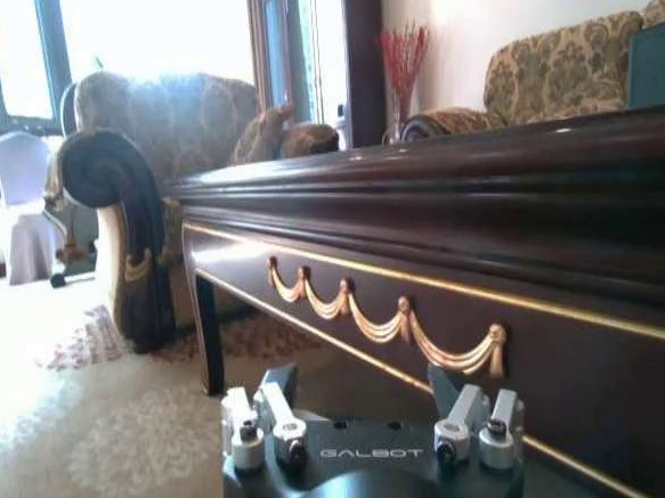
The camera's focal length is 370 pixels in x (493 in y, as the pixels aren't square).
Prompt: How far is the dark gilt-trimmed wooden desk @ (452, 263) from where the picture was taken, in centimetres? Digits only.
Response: 35.1

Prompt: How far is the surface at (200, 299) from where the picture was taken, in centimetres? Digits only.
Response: 112.1

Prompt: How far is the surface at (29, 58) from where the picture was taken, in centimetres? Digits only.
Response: 330.0

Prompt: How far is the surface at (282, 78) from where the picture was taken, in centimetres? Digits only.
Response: 403.5

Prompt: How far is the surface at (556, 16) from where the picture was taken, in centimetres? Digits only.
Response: 206.0

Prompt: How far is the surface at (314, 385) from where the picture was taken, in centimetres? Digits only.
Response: 113.7

